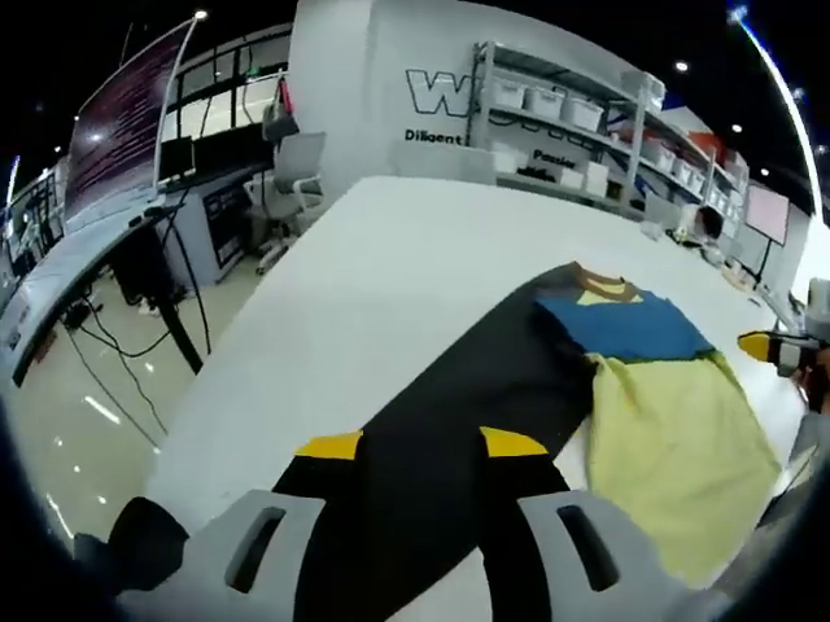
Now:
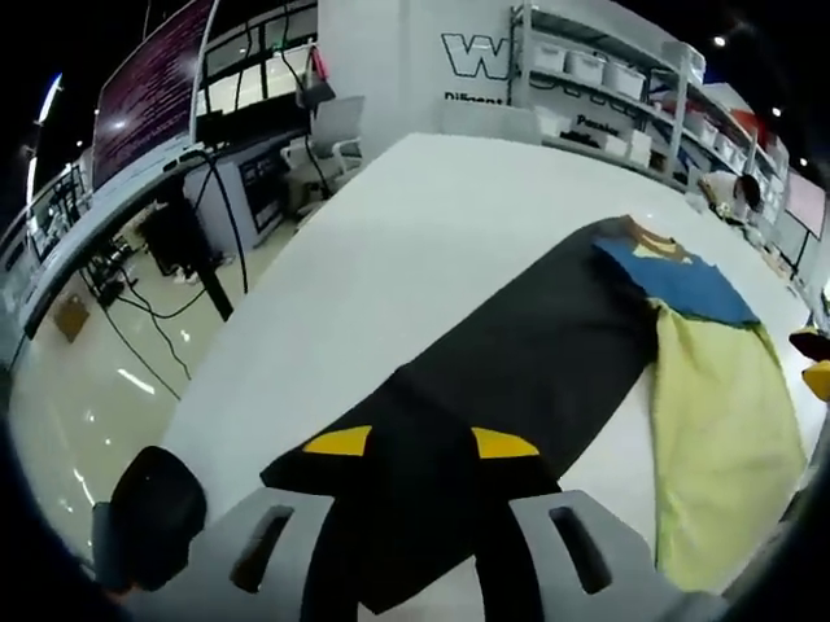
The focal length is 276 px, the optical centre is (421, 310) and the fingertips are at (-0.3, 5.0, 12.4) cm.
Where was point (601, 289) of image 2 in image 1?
[540, 348]
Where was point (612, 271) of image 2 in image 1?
[552, 329]
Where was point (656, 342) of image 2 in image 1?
[592, 399]
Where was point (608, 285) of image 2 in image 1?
[547, 344]
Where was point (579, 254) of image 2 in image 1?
[520, 312]
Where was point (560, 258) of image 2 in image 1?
[502, 316]
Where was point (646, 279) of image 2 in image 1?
[586, 332]
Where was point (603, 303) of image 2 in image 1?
[542, 362]
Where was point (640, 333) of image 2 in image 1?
[573, 391]
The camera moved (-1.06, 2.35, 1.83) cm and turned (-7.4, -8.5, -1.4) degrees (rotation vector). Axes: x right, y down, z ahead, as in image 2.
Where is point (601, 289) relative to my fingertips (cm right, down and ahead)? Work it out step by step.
Match in image 1: (540, 348)
Lens distortion: too large to triangulate
Depth by eye ~ 19.7 cm
Right of the camera ~ 15.3 cm
Down from the camera ~ -1.7 cm
From the fingertips = (right, down, depth) - fingertips = (15.3, -1.7, 19.7) - (-0.3, 5.0, 12.4) = (15.6, -6.7, 7.3) cm
Between the fingers? no
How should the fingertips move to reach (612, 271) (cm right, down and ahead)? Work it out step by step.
Match in image 1: (552, 329)
Lens distortion: too large to triangulate
Depth by eye ~ 20.9 cm
Right of the camera ~ 17.8 cm
Down from the camera ~ -3.6 cm
From the fingertips = (right, down, depth) - fingertips = (17.8, -3.6, 20.9) - (-0.3, 5.0, 12.4) = (18.1, -8.6, 8.5) cm
Between the fingers? no
